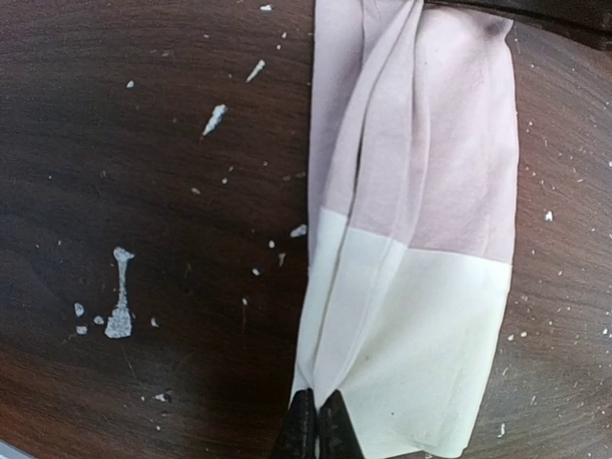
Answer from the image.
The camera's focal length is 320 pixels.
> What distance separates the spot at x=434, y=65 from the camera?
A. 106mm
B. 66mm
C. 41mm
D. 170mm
A.
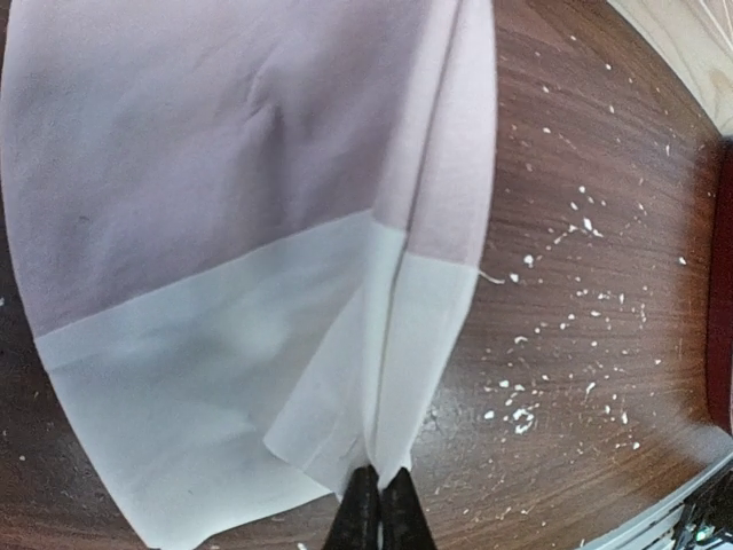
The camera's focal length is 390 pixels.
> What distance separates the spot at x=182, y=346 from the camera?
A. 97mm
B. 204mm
A.
